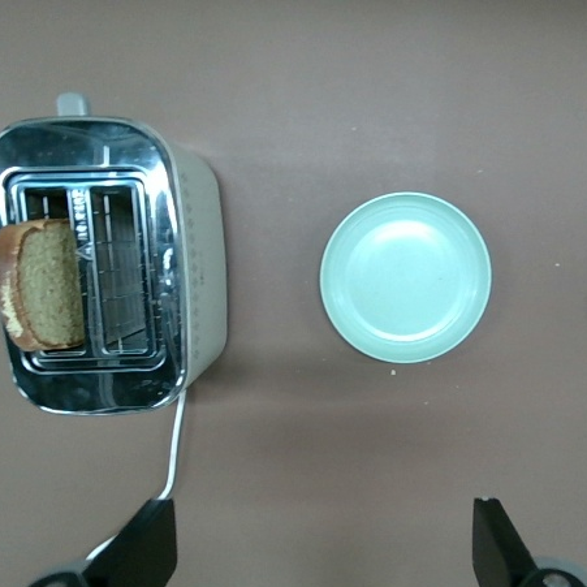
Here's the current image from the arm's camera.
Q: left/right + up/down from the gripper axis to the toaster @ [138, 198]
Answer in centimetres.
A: The gripper should go 16.8 cm to the left and 13.7 cm up.
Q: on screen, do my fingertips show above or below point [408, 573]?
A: The fingertips appear above point [408, 573] in the picture.
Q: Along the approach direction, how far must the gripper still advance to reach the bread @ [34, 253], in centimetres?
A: Approximately 23.1 cm.
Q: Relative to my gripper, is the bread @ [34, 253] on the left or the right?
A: Looks like left.
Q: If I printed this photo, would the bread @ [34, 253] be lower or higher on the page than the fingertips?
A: In the photo, the bread @ [34, 253] appears higher than the fingertips.
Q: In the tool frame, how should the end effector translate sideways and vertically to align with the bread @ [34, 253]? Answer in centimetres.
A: To line the gripper up with the bread @ [34, 253] in its own frame, it should move 24.0 cm to the left and 9.2 cm up.
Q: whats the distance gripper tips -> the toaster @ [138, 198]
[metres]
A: About 0.334 m.
